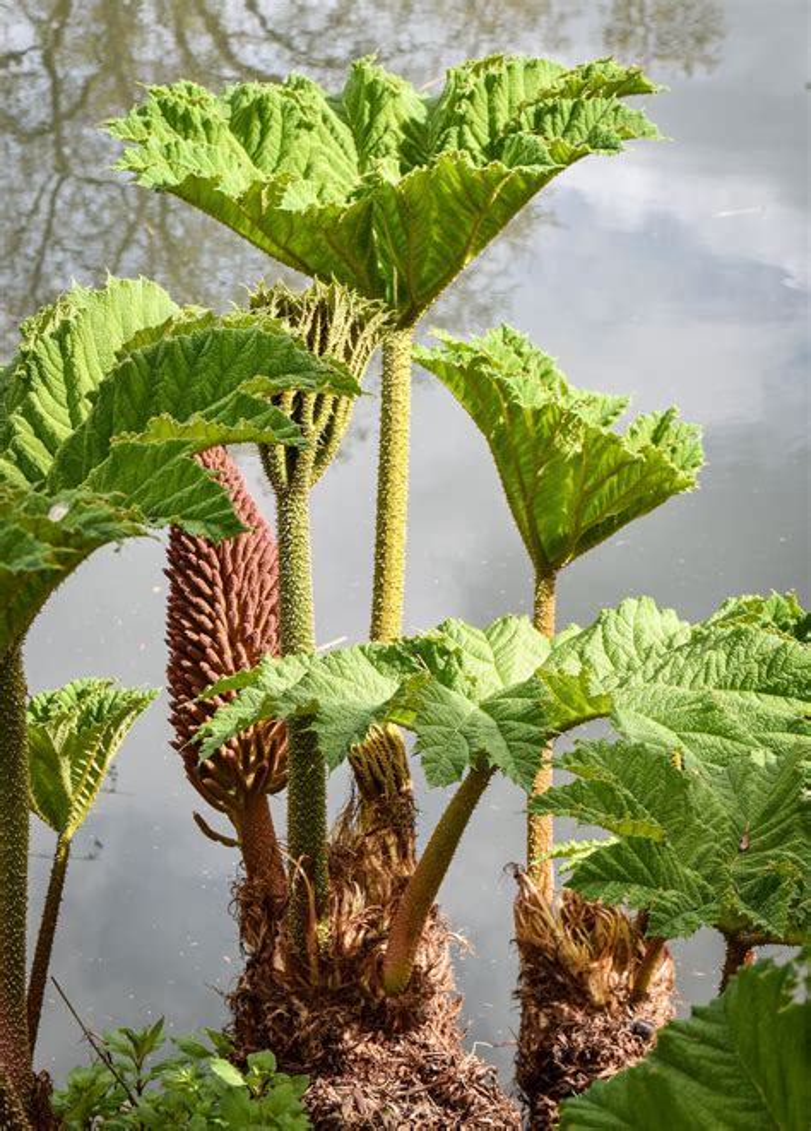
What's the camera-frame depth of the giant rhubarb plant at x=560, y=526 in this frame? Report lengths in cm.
around 292.8 centimetres
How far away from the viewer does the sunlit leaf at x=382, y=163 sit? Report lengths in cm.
around 298.6 centimetres
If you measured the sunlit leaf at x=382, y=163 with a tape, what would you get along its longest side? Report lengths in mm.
around 570 millimetres
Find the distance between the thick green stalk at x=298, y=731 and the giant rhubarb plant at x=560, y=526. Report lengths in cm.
around 44.1 centimetres
